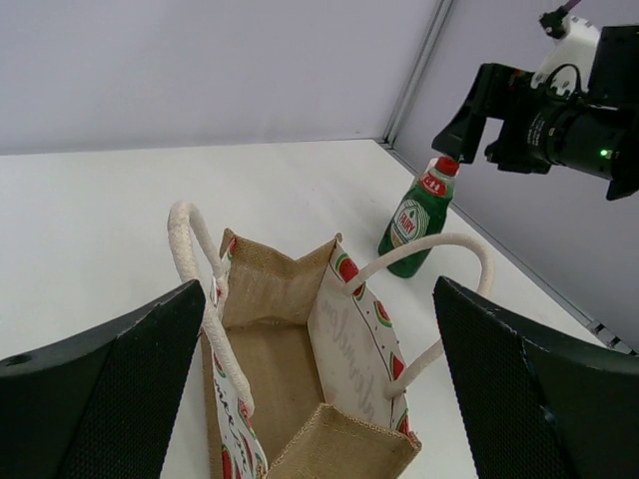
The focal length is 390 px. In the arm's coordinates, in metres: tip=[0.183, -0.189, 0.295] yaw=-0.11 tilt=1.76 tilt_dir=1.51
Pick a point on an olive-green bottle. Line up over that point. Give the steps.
Olive-green bottle: pixel (420, 215)
Spot straight below the gripper: (257, 450)
Gap right in the image ≈ 0.193 m
Gap up in the image ≈ 0.348 m
Image right, in the arm's axes = (cos(yaw), sin(yaw)) = (cos(-0.11), sin(-0.11)) = (0.994, -0.110)
Image up, in the arm's axes = (-sin(yaw), cos(yaw)) = (0.110, 0.994)
Move = gap right * image right + gap up * image up = 0.193 * (0.994, -0.110) + 0.348 * (0.110, 0.994) = (0.230, 0.325) m
Target = tip + move = (0.183, -0.189) + (0.230, 0.325) = (0.413, 0.136) m
Distance to move = sqrt(0.230^2 + 0.325^2) = 0.398 m
Lined up before moving (within 0.02 m)? 0.398 >= 0.02, so no
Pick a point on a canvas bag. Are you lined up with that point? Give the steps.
Canvas bag: pixel (307, 344)
Spot straight below the gripper: (257, 450)
Gap right in the image ≈ 0.056 m
Gap up in the image ≈ 0.175 m
Image right, in the arm's axes = (cos(yaw), sin(yaw)) = (cos(-0.11), sin(-0.11)) = (0.994, -0.110)
Image up, in the arm's axes = (-sin(yaw), cos(yaw)) = (0.110, 0.994)
Move = gap right * image right + gap up * image up = 0.056 * (0.994, -0.110) + 0.175 * (0.110, 0.994) = (0.075, 0.168) m
Target = tip + move = (0.183, -0.189) + (0.075, 0.168) = (0.258, -0.021) m
Distance to move = sqrt(0.075^2 + 0.168^2) = 0.184 m
Lined up (within 0.02 m)? 0.184 >= 0.02, so no
